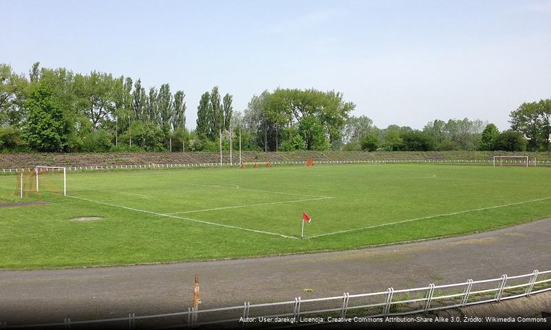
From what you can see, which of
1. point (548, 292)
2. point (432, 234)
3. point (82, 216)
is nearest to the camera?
point (548, 292)

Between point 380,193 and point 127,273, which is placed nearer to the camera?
point 127,273

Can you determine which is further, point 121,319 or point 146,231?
point 146,231

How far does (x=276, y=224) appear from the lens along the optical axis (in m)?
25.0

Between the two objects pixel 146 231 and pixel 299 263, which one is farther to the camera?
pixel 146 231

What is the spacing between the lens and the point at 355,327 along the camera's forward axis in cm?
893

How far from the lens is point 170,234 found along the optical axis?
21.9 meters

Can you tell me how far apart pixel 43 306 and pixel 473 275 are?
40.1 ft

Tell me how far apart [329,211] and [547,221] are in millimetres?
12102

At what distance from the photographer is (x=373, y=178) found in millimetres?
60031

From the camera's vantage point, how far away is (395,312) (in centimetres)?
1008

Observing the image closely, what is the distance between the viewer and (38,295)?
12656 millimetres

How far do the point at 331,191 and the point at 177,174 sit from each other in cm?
3440

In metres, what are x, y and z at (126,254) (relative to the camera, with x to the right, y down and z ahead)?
(-5.51, 3.31, 17.73)

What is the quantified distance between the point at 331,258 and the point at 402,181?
1517 inches

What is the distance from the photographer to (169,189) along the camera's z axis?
148 feet

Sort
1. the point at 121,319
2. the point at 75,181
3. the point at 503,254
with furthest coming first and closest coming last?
the point at 75,181
the point at 503,254
the point at 121,319

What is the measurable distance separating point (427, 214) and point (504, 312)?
18.3 meters

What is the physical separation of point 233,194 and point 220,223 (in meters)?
15.1

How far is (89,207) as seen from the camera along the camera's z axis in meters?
31.7

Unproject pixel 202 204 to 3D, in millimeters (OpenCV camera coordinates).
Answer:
(-5057, 2743, 33312)

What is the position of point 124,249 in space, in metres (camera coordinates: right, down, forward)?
(-5.86, 3.29, 18.59)

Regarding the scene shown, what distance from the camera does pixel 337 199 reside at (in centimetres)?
3603
